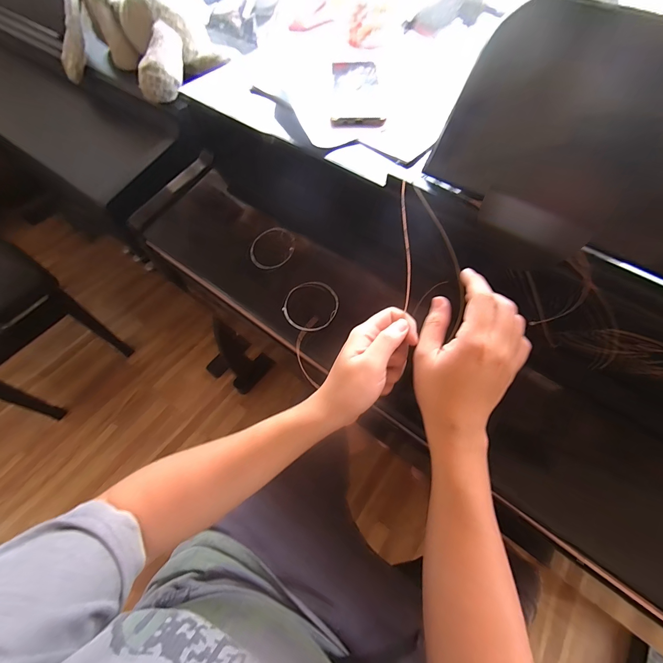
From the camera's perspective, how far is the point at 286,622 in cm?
36.5

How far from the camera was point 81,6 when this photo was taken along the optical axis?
611 mm

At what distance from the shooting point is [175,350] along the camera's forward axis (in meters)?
1.284

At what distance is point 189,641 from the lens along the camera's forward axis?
233mm

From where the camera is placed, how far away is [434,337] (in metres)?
0.284

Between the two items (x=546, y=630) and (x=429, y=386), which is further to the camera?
(x=546, y=630)

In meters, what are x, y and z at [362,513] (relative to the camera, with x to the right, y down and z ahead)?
(0.051, 0.295, 0.521)

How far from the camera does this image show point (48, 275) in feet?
2.850

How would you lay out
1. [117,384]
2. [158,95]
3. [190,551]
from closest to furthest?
[190,551] < [158,95] < [117,384]

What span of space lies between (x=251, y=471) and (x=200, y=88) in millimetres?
536

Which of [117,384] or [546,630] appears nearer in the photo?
[546,630]

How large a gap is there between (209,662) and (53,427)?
1.235m

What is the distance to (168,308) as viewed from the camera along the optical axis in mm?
1381

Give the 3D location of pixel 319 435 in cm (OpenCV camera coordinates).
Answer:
(-1.1, 9.5, 29.5)

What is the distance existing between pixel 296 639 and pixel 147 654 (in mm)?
208

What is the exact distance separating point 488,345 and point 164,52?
688 mm

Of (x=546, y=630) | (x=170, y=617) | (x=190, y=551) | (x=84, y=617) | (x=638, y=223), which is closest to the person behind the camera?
(x=84, y=617)

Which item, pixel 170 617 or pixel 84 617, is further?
pixel 170 617

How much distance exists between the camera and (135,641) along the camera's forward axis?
0.694 ft

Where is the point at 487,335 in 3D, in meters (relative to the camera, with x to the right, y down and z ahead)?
(0.123, 0.004, 0.254)

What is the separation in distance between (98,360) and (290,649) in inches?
49.84

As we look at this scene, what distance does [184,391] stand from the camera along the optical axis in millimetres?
1194

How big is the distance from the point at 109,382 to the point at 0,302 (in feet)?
1.589
